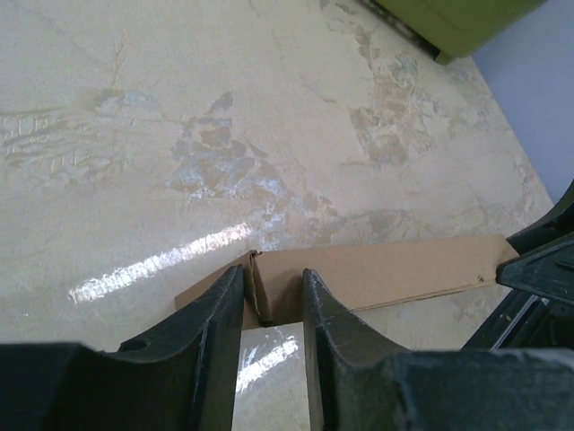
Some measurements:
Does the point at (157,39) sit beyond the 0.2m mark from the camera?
yes
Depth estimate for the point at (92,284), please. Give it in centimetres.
22.5cm.
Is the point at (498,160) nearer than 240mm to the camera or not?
no
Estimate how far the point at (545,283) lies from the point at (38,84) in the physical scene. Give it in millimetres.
Roughly 370mm.
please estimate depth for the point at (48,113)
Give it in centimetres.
24.4cm or so.
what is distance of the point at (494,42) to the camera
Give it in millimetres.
The depth is 643mm.
